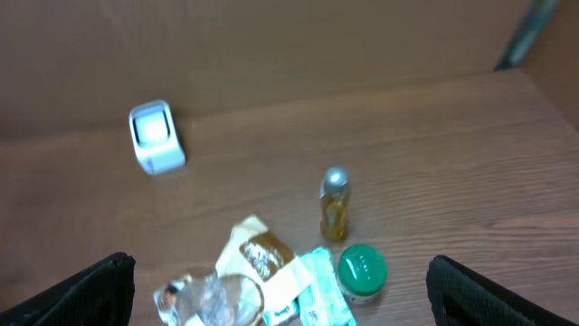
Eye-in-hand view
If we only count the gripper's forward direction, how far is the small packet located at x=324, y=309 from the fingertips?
22.7 cm
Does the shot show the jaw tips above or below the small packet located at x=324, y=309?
Above
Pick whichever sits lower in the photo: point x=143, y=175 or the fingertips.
The fingertips
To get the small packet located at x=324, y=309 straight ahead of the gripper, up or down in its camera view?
Down
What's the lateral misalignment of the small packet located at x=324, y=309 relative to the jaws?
5.3 cm right
